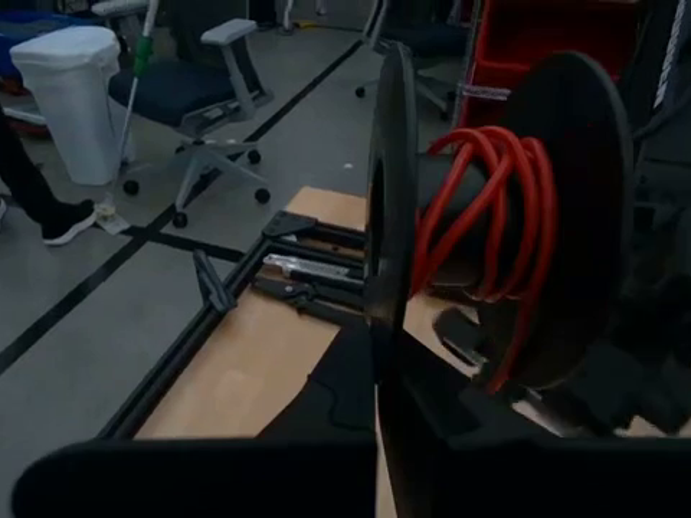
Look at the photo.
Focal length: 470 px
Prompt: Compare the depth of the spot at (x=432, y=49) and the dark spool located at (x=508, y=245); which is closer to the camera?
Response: the dark spool located at (x=508, y=245)

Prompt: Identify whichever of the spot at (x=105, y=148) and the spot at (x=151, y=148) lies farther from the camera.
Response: the spot at (x=151, y=148)

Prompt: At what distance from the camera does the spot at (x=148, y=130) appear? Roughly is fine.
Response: approximately 2.6 m

